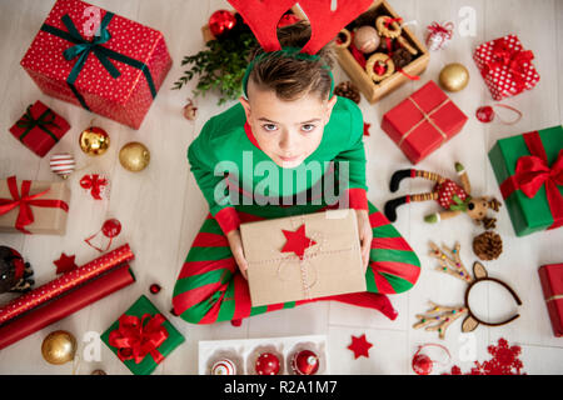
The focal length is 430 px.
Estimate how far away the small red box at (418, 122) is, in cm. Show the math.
Endpoints: (394, 144), (452, 100)
True size ≈ 24.3 cm
Apparent size = √((452 - 394)² + (144 - 100)²) = 73 px
Depth = focal length · true size / apparent size = 430 · 24.3 / 73 = 143.1 cm
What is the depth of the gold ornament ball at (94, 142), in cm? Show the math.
Endpoints: (78, 141), (110, 141)
True size ≈ 10.7 cm
Apparent size = 110 - 78 = 32 px
Depth = focal length · true size / apparent size = 430 · 10.7 / 32 = 143.8 cm
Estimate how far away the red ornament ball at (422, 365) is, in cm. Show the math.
Endpoints: (411, 364), (433, 364)
True size ≈ 6.7 cm
Apparent size = 433 - 411 = 22 px
Depth = focal length · true size / apparent size = 430 · 6.7 / 22 = 131.0 cm
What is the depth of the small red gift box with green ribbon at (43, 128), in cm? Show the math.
Endpoints: (55, 111), (25, 146)
True size ≈ 16.2 cm
Apparent size = √((55 - 25)² + (146 - 111)²) = 46 px
Depth = focal length · true size / apparent size = 430 · 16.2 / 46 = 151.4 cm
